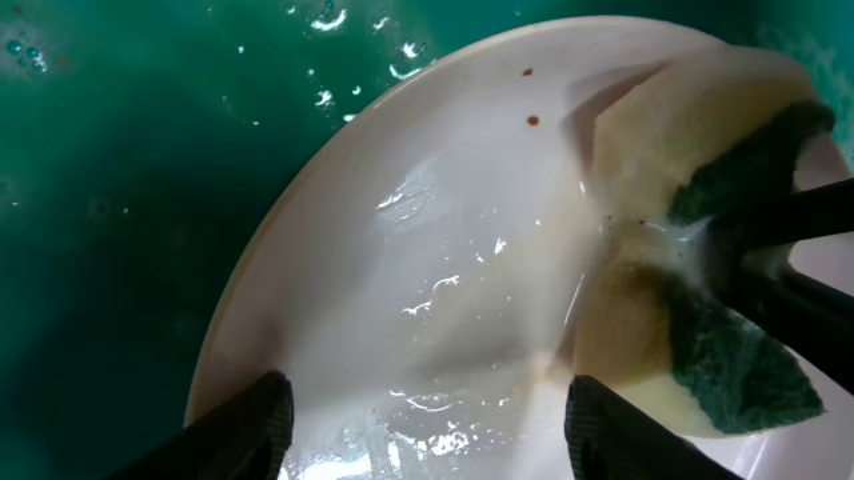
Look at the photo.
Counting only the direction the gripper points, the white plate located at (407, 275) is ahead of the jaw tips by 0.6 inches.
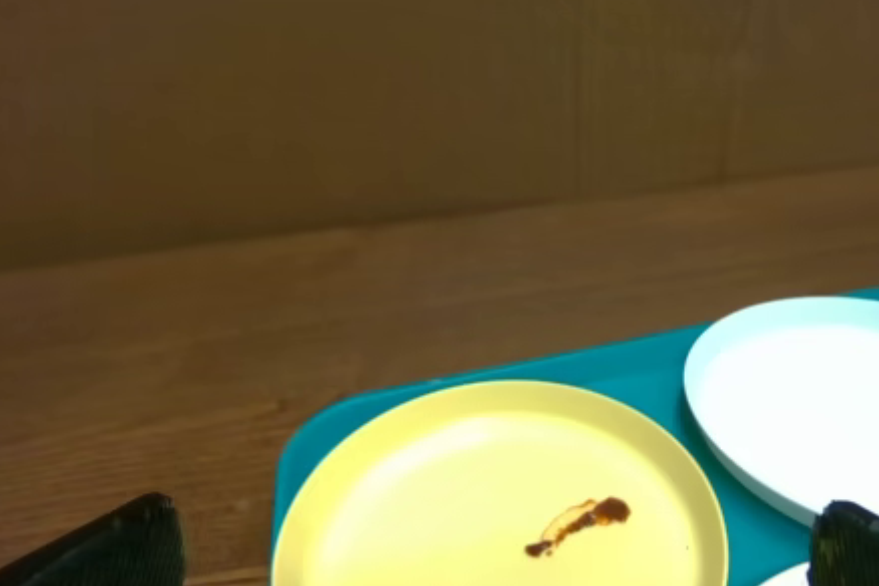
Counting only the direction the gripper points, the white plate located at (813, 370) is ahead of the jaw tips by 9.7 inches.
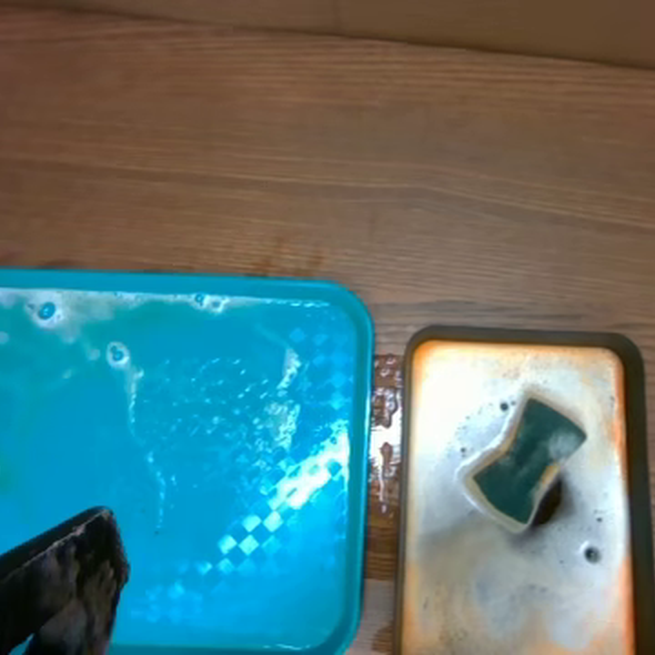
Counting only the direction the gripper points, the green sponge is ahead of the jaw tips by 11.1 inches.
